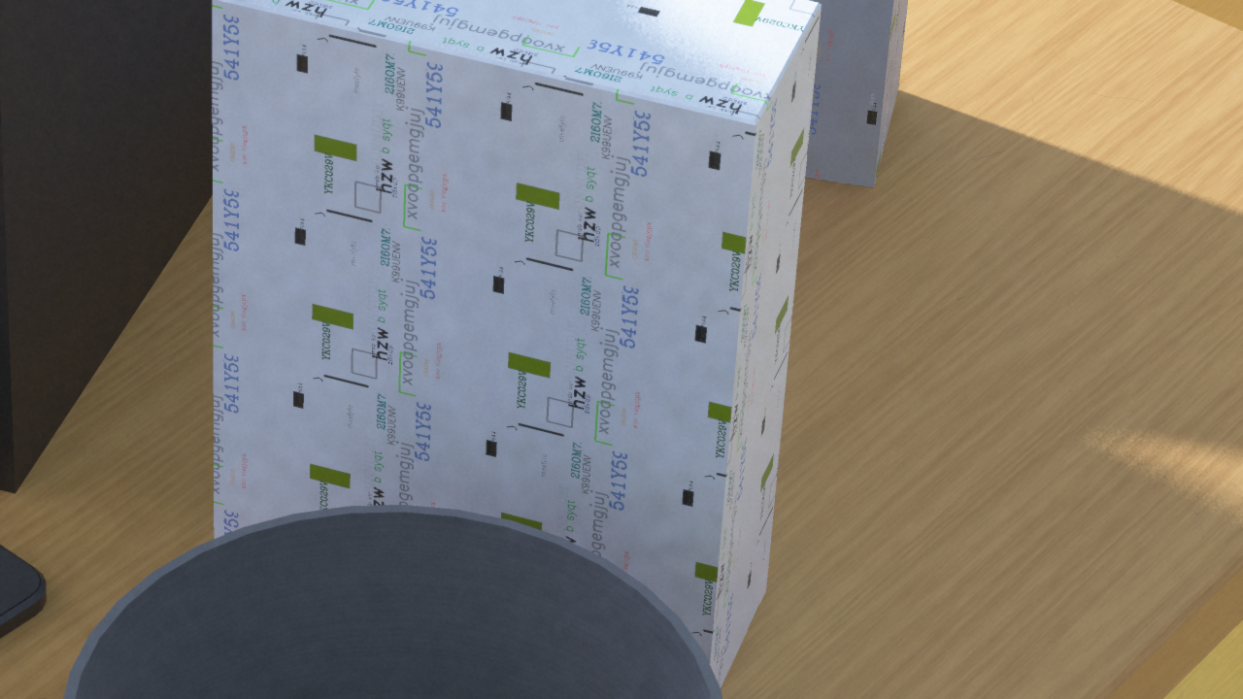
Q1. If I'm looking through this camera, how far away is the spot at <647, 304>? Round it.
A1. 4 feet

Q2. If I'm looking through this camera, how far away is the spot at <309, 310>? Round it.
A2. 4 feet

Q3. If I'm looking through this camera, how far away is the spot at <950, 71>? Round it.
A3. 5 feet

